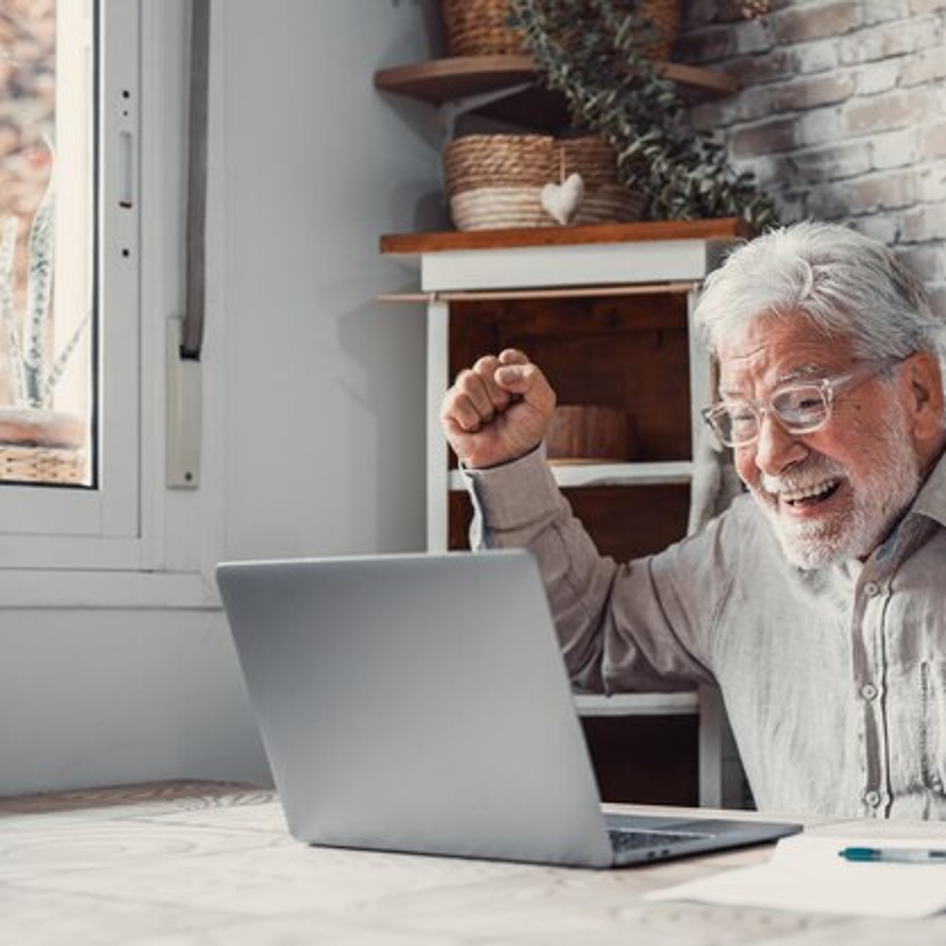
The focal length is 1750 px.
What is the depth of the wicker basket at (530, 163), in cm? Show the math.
Edge pixels: (449, 211), (638, 200)
Actual size ≈ 33.1 cm
Size in pixels = sqrt((638 - 449)^2 + (211 - 200)^2) = 189 px
Distance from the camera = focal length * actual size / size in pixels = 1750 * 33.1 / 189 = 306.5 cm
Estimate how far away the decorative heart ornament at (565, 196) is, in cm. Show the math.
Edge pixels: (568, 175), (567, 224)
Actual size ≈ 8.5 cm
Size in pixels = sqrt((568 - 567)^2 + (224 - 175)^2) = 49 px
Distance from the camera = focal length * actual size / size in pixels = 1750 * 8.5 / 49 = 303.6 cm
